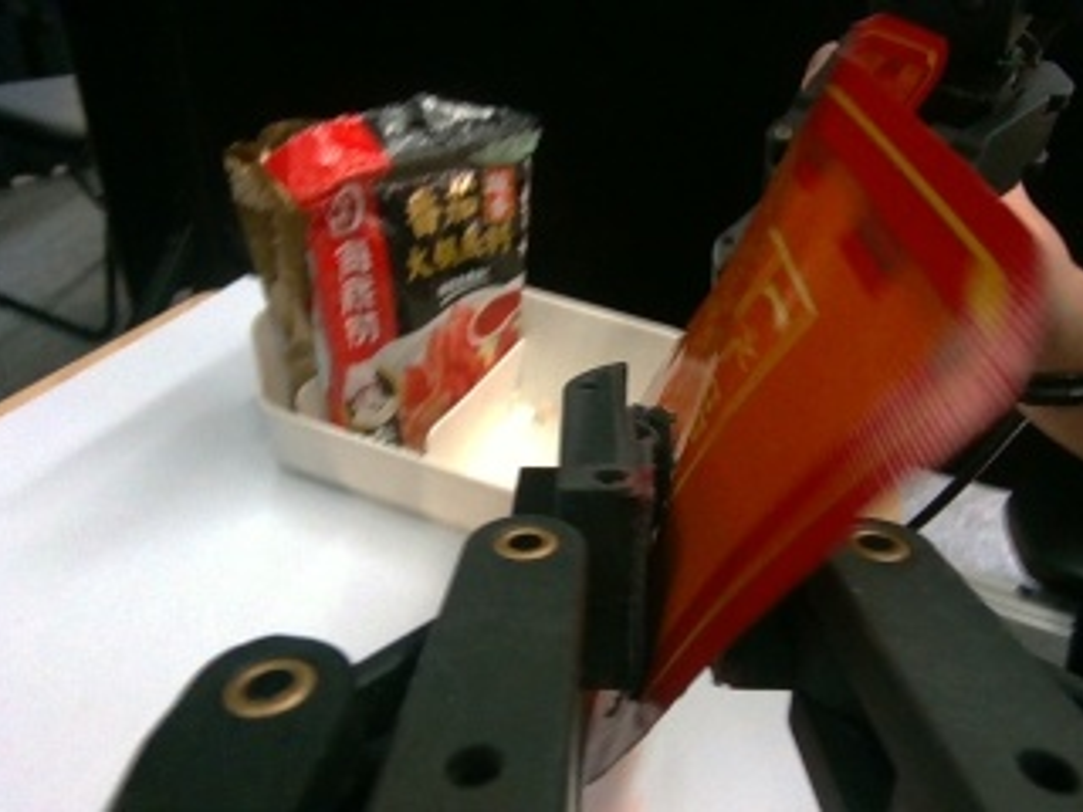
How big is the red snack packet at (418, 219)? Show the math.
True size ≈ 16.3 cm
Endpoints: (391, 107), (461, 393)
Size in the image = √((461 − 391)² + (393 − 107)²) = 294 px
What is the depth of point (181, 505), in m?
0.403
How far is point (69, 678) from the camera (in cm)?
31.3
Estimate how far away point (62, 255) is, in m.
1.849
